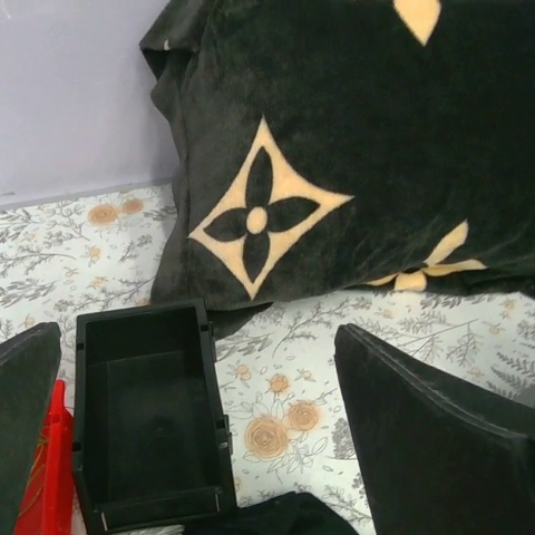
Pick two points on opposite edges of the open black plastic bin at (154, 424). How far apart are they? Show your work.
Real size ≈ 11.7 cm
Edge pixels: (74, 427), (221, 409)
Apparent size = √((221 - 74)² + (427 - 409)²) = 148 px
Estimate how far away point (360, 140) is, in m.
0.412
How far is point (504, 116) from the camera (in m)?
0.405
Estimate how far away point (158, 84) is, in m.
0.518
